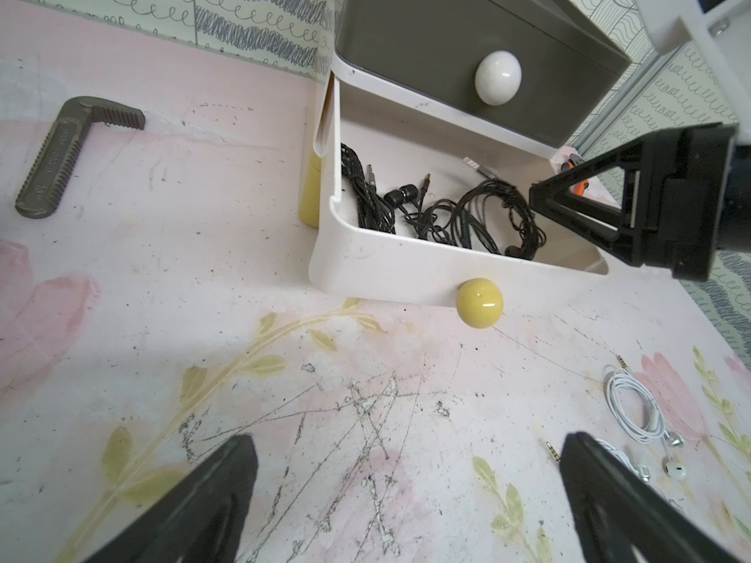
Counting everything to the gripper's left as seen by the camera, is the round yellow-green ball knob one of the things counted?
No

If you push the round yellow-green ball knob sideways from its left side, as seen from the camera, does it move toward the gripper or away from the gripper?
Away from the gripper

